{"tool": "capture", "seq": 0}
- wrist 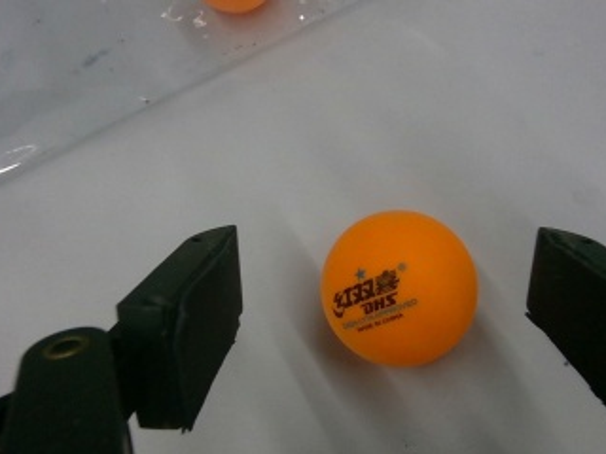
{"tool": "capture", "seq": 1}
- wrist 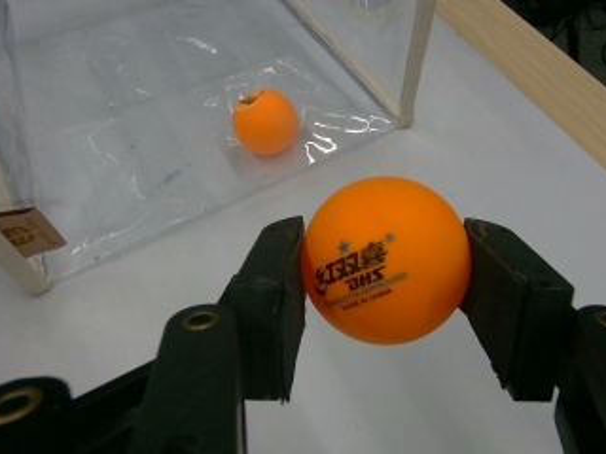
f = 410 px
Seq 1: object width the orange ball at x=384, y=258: 3.2 cm
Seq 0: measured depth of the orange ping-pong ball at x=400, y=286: 8.8 cm
